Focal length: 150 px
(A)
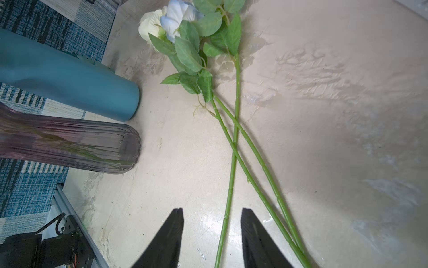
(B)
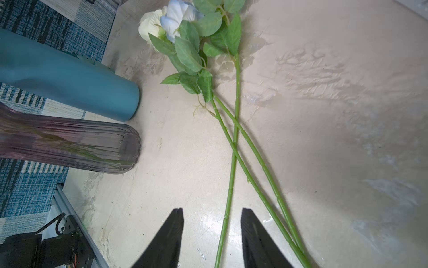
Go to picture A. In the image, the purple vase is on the left.
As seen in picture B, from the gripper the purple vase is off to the left.
